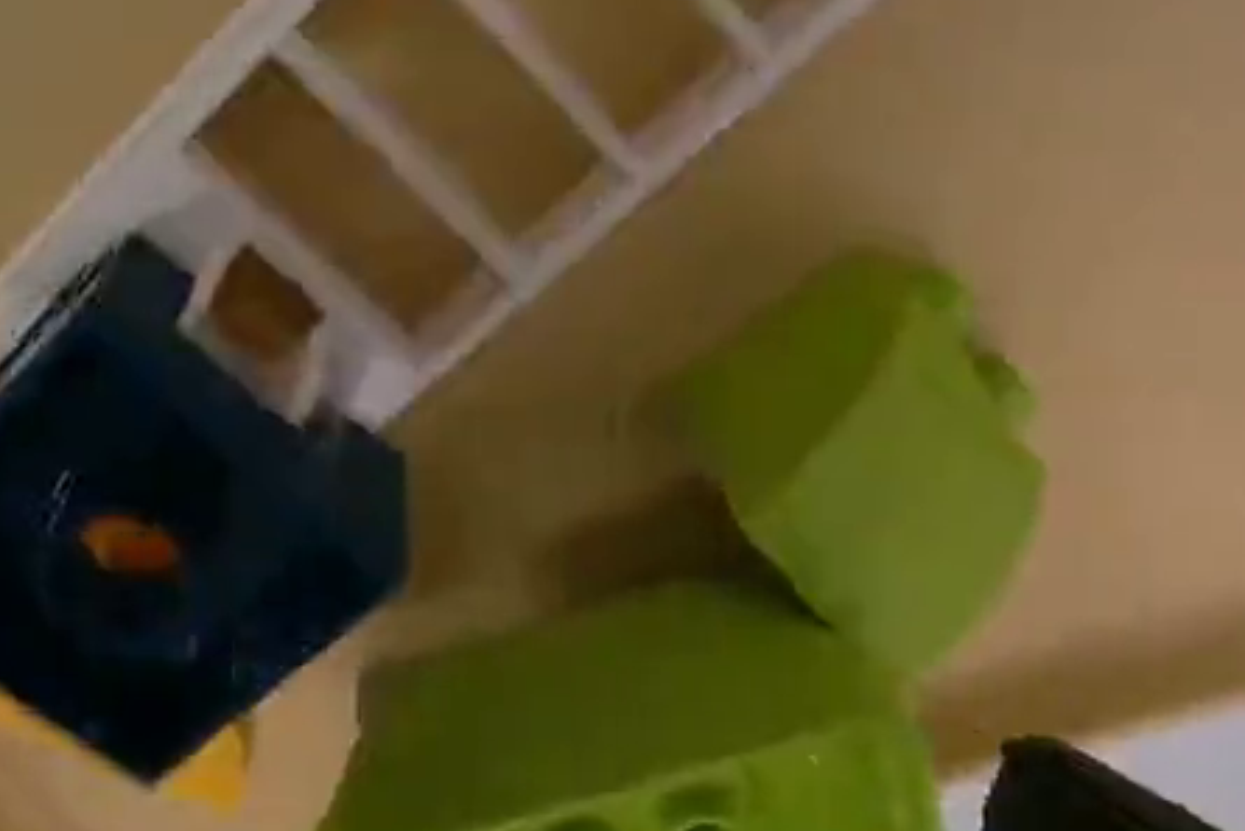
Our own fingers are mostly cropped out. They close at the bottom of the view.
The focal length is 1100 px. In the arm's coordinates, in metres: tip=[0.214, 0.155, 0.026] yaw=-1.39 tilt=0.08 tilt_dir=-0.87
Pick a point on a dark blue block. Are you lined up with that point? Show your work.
Dark blue block: at (135, 513)
Spot straight below the gripper: (436, 498)
Gap right in the picture ≈ -0.027 m
Gap up in the picture ≈ 0.026 m
Picture right, in the arm's axes = (cos(yaw), sin(yaw)) = (cos(-1.39), sin(-1.39)) = (0.180, -0.984)
Picture up, in the arm's axes = (-sin(yaw), cos(yaw)) = (0.984, 0.180)
Move = gap right · picture right + gap up · picture up = -0.027 · (0.180, -0.984) + 0.026 · (0.984, 0.180) = (0.021, 0.031) m
Target = tip + move = (0.214, 0.155) + (0.021, 0.031) = (0.235, 0.186) m
Length of the move = √(0.021² + 0.031²) = 0.037 m
Lined up (within 0.02 m)? 0.037 ≥ 0.02, so no
